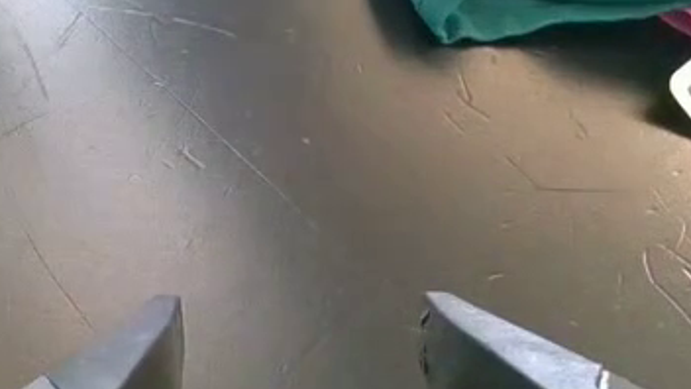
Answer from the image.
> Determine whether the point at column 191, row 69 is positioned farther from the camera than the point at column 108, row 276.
yes
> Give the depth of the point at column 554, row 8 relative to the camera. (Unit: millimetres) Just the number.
209
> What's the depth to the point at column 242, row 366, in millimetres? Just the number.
145
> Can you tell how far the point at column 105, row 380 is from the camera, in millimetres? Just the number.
68
